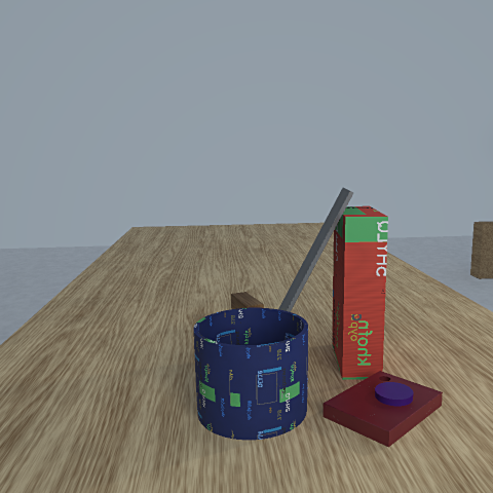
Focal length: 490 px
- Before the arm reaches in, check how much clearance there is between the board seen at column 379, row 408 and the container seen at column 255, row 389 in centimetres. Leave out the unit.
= 1.6
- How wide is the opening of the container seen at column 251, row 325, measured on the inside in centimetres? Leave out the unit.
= 9.9
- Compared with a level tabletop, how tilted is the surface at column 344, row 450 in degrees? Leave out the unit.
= 0
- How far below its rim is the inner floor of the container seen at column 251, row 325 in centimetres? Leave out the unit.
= 8.2
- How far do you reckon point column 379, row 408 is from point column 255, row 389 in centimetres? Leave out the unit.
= 12.0
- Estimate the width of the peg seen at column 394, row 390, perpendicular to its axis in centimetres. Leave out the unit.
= 3.6
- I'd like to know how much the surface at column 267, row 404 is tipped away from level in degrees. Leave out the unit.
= 89
